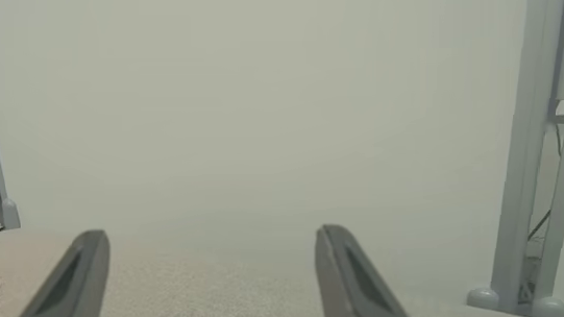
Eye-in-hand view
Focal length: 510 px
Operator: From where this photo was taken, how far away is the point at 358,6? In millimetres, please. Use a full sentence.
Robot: From the viewpoint of this photo, the point at 358,6 is 674 millimetres away.
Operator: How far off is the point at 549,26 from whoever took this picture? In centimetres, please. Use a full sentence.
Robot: In this image, the depth of the point at 549,26 is roughly 60.5 centimetres.
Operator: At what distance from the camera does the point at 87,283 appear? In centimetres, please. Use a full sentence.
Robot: Along the camera's viewing axis, the point at 87,283 is 8.4 centimetres out.
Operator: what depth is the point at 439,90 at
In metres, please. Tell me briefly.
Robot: The point at 439,90 is at a depth of 0.660 metres.
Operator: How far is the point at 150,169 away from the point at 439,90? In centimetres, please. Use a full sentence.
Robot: The vector from the point at 150,169 to the point at 439,90 has a length of 47.8 centimetres.
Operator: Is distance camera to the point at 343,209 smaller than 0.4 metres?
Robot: No.
